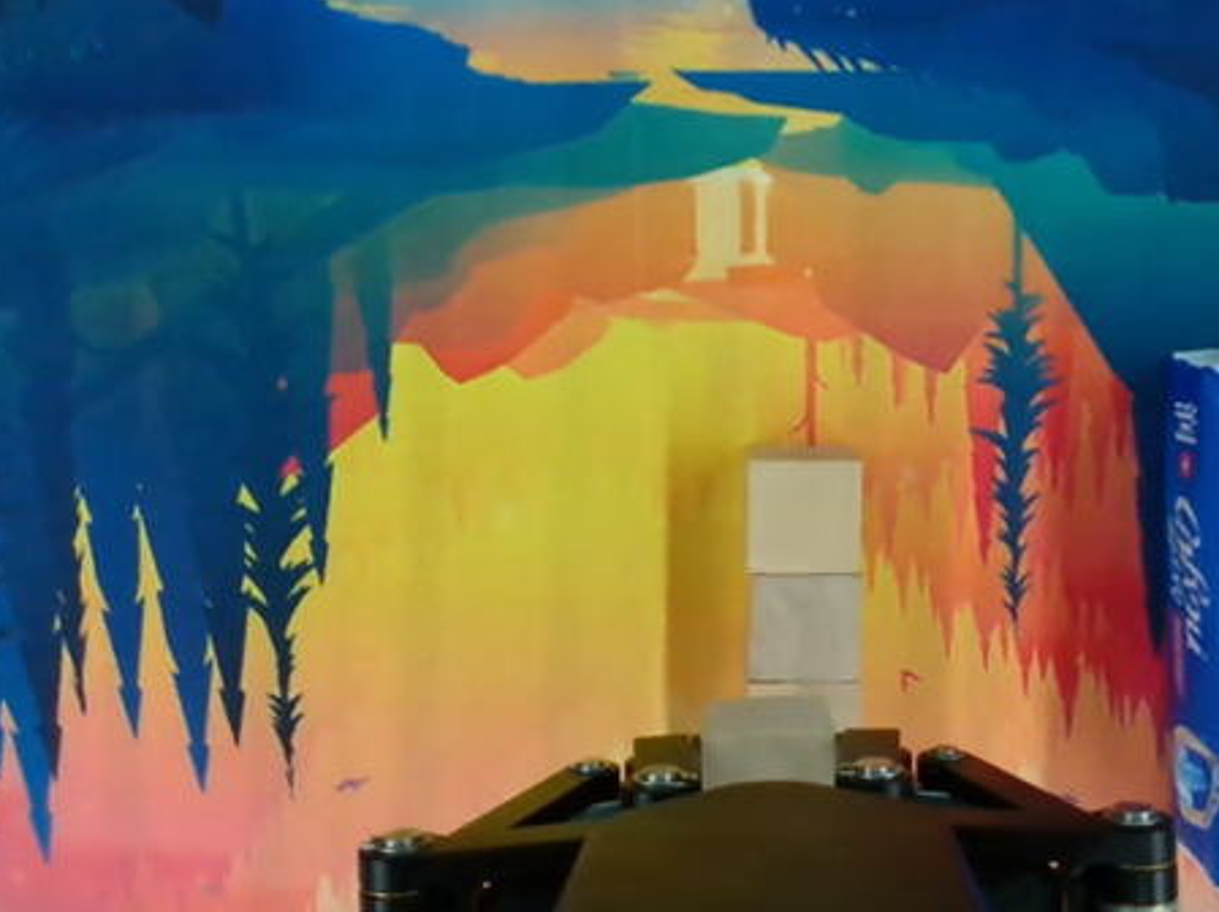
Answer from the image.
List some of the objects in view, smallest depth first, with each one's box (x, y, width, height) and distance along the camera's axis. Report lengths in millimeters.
1. white wooden block: [747, 448, 116, 125], 313 mm
2. white wooden block: [749, 573, 114, 111], 316 mm
3. white wooden block: [747, 681, 116, 49], 320 mm

